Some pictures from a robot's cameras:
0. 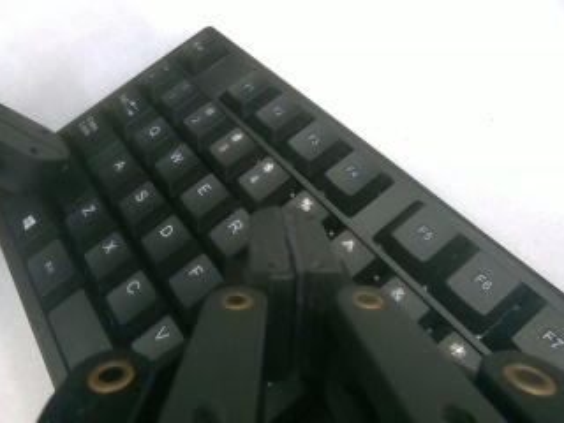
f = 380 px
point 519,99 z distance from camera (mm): 161
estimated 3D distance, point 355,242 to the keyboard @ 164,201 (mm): 66
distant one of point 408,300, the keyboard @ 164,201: keyboard @ 164,201
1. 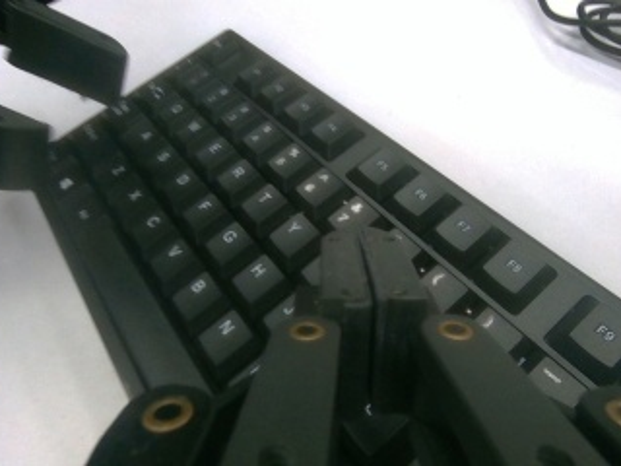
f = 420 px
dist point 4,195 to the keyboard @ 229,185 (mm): 137
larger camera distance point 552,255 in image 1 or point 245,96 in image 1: point 245,96 in image 1
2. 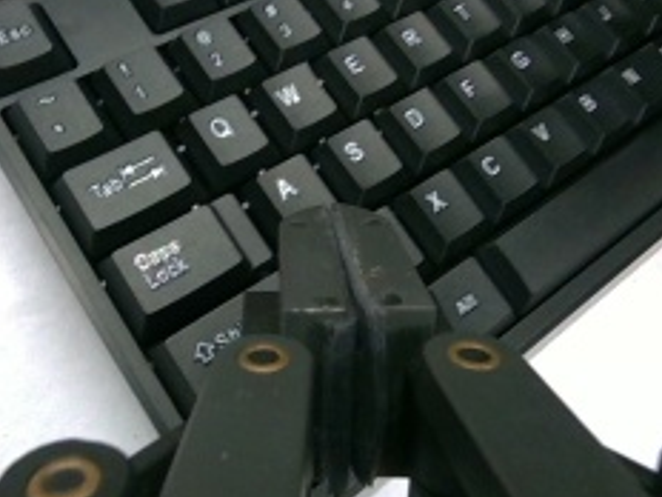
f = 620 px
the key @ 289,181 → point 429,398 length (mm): 70
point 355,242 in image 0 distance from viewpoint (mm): 115
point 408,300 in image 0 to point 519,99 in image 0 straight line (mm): 107
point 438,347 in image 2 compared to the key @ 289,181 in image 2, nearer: point 438,347 in image 2
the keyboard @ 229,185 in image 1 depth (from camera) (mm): 164
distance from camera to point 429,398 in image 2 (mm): 69
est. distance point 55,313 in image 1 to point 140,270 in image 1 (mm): 49
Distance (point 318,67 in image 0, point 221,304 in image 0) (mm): 147
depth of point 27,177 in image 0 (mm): 134
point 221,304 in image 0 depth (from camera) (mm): 65
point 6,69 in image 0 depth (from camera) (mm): 213
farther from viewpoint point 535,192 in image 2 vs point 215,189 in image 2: point 535,192 in image 2
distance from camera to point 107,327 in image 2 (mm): 112
